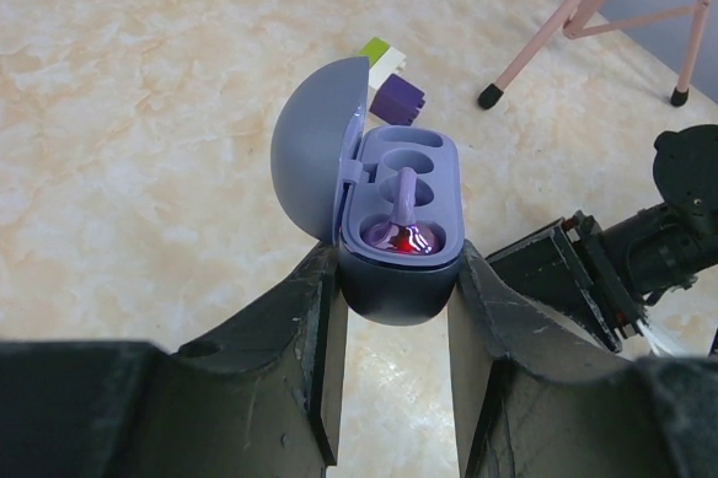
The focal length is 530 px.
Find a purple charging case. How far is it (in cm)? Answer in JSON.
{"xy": [335, 165], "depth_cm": 10.5}
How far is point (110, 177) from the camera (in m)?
0.411
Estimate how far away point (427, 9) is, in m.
0.651
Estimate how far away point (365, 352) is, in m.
0.403
